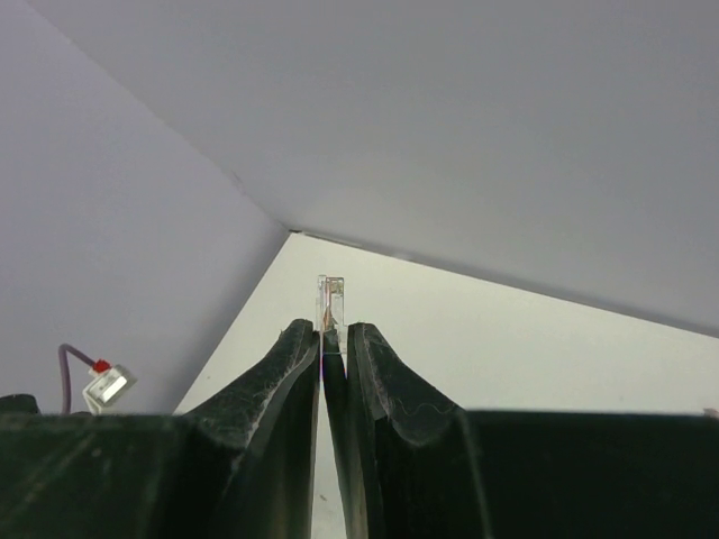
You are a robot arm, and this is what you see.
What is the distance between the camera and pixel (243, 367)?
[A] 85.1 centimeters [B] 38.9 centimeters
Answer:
[A]
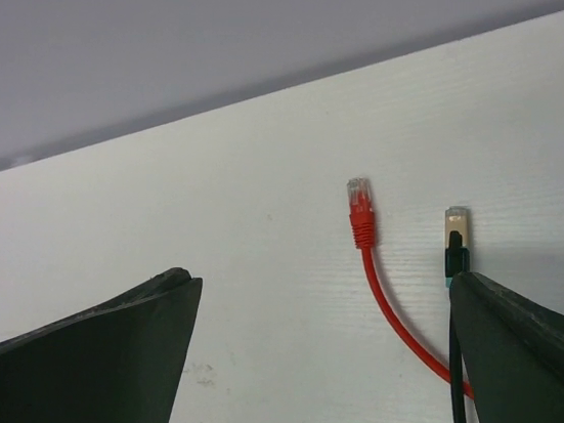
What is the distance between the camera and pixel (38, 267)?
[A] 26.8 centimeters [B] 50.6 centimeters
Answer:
[B]
